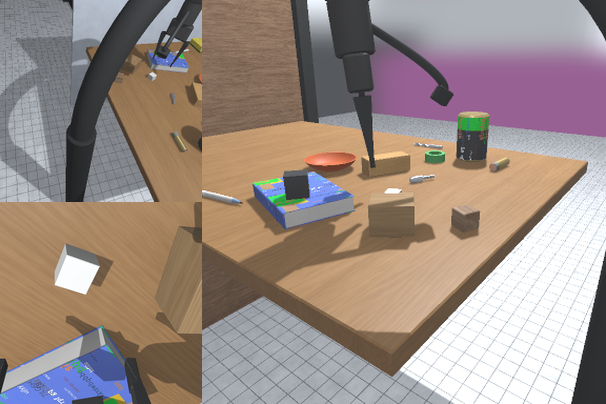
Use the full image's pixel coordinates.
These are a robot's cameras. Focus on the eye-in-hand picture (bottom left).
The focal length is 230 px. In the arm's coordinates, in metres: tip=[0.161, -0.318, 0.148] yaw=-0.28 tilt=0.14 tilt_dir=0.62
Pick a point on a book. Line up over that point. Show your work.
Book: pixel (66, 374)
Going straight down, the gripper lands at: (62, 298)
Offset right in the image ≈ 0.000 m
Offset up in the image ≈ -0.066 m
Image right, in the arm's axes = (cos(yaw), sin(yaw)) = (cos(-0.28), sin(-0.28)) = (0.961, -0.276)
Image up, in the arm's axes = (-sin(yaw), cos(yaw)) = (0.276, 0.961)
Move = offset right × image right + offset up × image up = 0.000 × (0.961, -0.276) + (-0.066) × (0.276, 0.961) = (-0.018, -0.063) m
Goal = tip + move = (0.161, -0.318) + (-0.018, -0.063) = (0.143, -0.381) m
Length of the move = √((-0.018)² + (-0.063)²) = 0.066 m
Lined up before the move (within 0.02 m)? 0.066 ≥ 0.02, so no
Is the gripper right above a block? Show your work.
Block: pixel (76, 269)
Going straight down, the gripper lands at: (62, 298)
Offset right in the image ≈ 0.010 m
Offset up in the image ≈ 0.037 m
Image right, in the arm's axes = (cos(yaw), sin(yaw)) = (cos(-0.28), sin(-0.28)) = (0.961, -0.276)
Image up, in the arm's axes = (-sin(yaw), cos(yaw)) = (0.276, 0.961)
Move = offset right × image right + offset up × image up = 0.010 × (0.961, -0.276) + 0.037 × (0.276, 0.961) = (0.020, 0.033) m
Goal = tip + move = (0.161, -0.318) + (0.020, 0.033) = (0.181, -0.285) m
Length of the move = √(0.020² + 0.033²) = 0.039 m
Lined up (within 0.02 m)? 0.039 ≥ 0.02, so no
